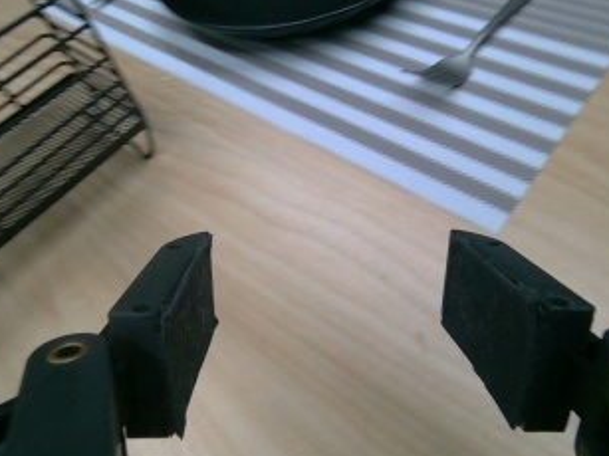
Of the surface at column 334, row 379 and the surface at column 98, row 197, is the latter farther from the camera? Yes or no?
yes
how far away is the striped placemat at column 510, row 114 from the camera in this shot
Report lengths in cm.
25.2
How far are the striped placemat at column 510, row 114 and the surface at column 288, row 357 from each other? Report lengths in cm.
18.7
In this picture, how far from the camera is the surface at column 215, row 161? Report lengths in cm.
26.2
